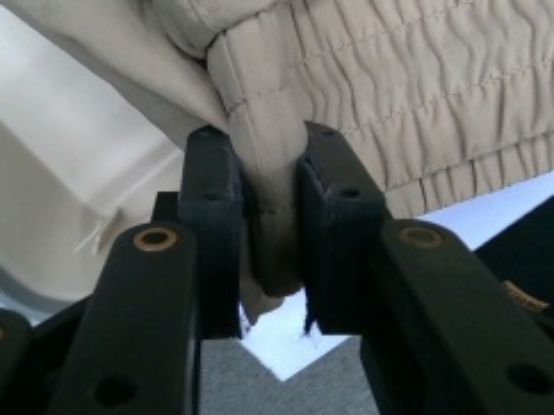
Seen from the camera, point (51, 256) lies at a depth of 246 mm.
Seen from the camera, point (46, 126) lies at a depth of 239 mm.
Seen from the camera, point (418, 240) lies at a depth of 84 mm.
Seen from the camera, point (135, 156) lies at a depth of 246 mm.
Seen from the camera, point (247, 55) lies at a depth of 103 mm.
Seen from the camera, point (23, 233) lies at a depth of 242 mm.
